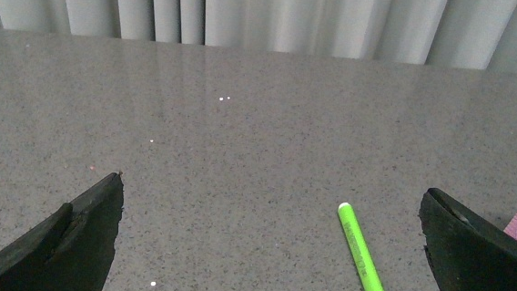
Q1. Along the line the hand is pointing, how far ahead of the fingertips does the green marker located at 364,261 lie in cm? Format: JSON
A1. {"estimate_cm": 13.2}

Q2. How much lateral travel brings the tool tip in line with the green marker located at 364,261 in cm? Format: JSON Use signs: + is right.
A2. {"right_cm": 10.3}

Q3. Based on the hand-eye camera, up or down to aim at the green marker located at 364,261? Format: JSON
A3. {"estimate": "down"}

